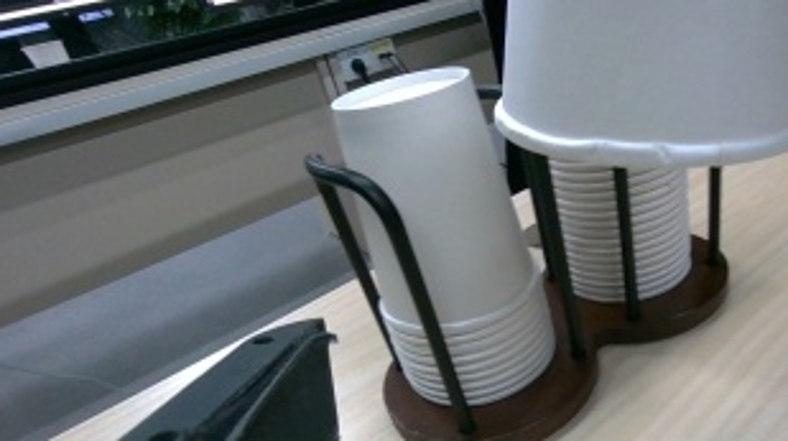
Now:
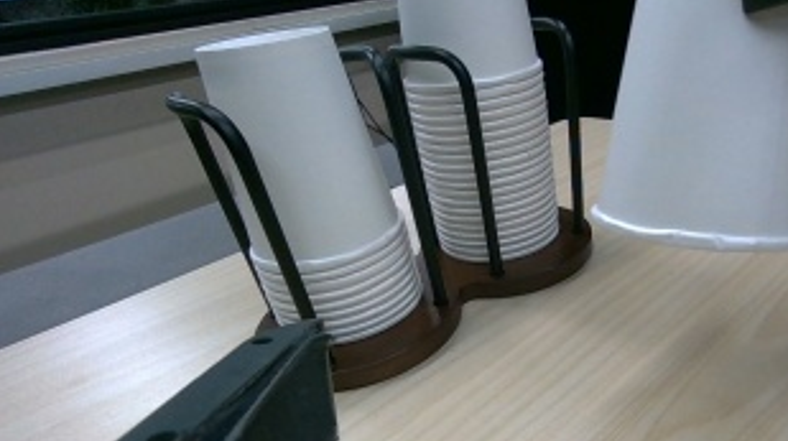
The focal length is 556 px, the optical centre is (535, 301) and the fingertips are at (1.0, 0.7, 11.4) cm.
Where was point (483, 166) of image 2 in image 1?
[625, 208]
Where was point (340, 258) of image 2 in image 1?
[481, 320]
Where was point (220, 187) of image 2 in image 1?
[355, 256]
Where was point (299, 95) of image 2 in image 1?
[443, 153]
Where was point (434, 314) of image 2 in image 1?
[574, 370]
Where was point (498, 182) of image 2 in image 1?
[635, 220]
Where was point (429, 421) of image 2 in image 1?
out of view
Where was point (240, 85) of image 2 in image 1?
[383, 145]
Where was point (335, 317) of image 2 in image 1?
[475, 378]
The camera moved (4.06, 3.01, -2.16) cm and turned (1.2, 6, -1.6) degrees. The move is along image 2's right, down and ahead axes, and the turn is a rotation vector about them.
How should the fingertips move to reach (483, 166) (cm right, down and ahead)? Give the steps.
Same point in image 1: (625, 208)
Lens distortion: small
Corrected for the turn = (625, 208) rotated by (-1.2, -6, 1.6) degrees = (568, 223)
Shift in x = 568 - 483 = 85 px
Pixels from centre = 568 - 535 = 33 px
Depth = (focal length · move right - pixels from centre · move ahead) / shift = (556 · 4.06 - 33 · (-2.16)) / 85 = (2257.36 - (-71.28)) / 85 = 2328.64 / 85 = 27.4 cm
Right of the camera = (x - centre x) · depth / focal length = (483 - 535) · 27.4 / 556 = -2.6 cm
Down from the camera = (y - centre y) · depth / focal length = (166 - 301) · 27.4 / 556 = -6.7 cm
Offset = (right, down, depth) - fingertips = (-2.6, -6.7, 27.4) - (1.0, 0.7, 11.4) = (-3.6, -7.4, 16.0) cm
If I closed now, would that point be between the fingertips? no
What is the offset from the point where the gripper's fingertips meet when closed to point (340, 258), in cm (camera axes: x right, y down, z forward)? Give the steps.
Same point in image 1: (481, 320)
Lens distortion: small
Corrected for the turn = (481, 320) rotated by (-1.2, -6, 1.6) degrees = (421, 330)
Shift in x = 421 - 340 = 81 px
Pixels from centre = 421 - 535 = -114 px
Depth = (focal length · move right - pixels from centre · move ahead) / shift = (556 · 4.06 - (-114) · (-2.16)) / 81 = (2257.36 - 246.24) / 81 = 2011.12 / 81 = 24.8 cm
Right of the camera = (x - centre x) · depth / focal length = (340 - 535) · 24.8 / 556 = -8.7 cm
Down from the camera = (y - centre y) · depth / focal length = (258 - 301) · 24.8 / 556 = -1.9 cm
Offset = (right, down, depth) - fingertips = (-8.7, -1.9, 24.8) - (1.0, 0.7, 11.4) = (-9.7, -2.6, 13.4) cm
If I closed now, would that point be between the fingertips? no
